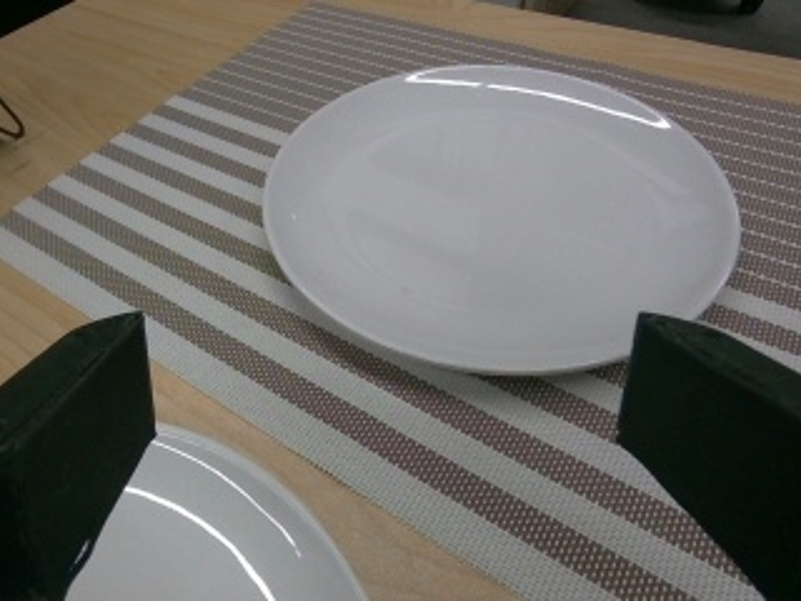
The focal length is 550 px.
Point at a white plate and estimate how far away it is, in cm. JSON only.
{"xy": [501, 209], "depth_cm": 25.2}
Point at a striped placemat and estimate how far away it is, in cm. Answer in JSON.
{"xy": [486, 457], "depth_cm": 18.3}
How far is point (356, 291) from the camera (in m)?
0.22
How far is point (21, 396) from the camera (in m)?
0.07
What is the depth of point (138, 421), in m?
0.09
